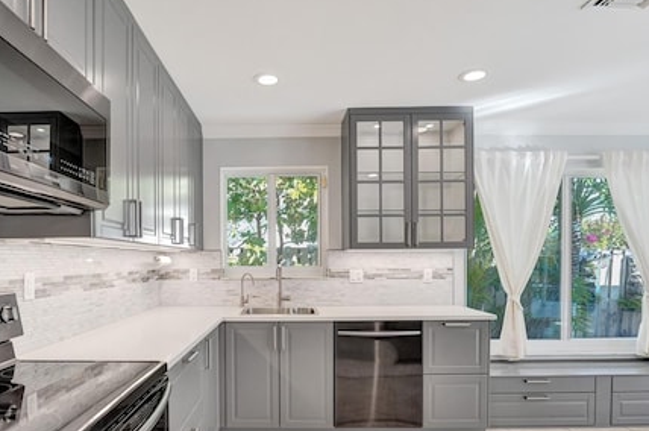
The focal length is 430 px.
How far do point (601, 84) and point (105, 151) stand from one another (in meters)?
3.07

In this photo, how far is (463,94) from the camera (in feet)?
10.4

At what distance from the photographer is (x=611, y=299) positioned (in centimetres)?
396

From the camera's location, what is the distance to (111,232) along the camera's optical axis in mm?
1638

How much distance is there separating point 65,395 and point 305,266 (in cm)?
263

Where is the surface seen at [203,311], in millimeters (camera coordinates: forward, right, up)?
(3090, -920, -733)

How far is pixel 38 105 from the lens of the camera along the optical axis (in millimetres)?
1069

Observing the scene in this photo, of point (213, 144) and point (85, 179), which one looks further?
point (213, 144)

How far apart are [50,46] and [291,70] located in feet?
5.13

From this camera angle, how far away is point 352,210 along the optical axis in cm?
332

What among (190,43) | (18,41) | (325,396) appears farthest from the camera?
(325,396)

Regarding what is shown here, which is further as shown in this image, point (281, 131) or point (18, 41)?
point (281, 131)

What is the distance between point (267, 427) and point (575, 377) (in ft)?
7.61

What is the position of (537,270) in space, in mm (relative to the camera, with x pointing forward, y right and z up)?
(3903, 1821, -500)

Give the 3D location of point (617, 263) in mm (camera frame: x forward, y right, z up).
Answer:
(3997, 2519, -439)

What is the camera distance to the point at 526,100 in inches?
131

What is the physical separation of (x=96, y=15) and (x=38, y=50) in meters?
0.61

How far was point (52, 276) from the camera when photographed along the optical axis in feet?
5.91

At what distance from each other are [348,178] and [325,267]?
2.55 ft

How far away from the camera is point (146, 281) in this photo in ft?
10.1

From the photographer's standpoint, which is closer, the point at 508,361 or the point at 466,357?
the point at 466,357

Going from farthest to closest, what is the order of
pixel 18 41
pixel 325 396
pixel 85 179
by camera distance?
pixel 325 396, pixel 85 179, pixel 18 41

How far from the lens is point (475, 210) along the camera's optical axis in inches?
152
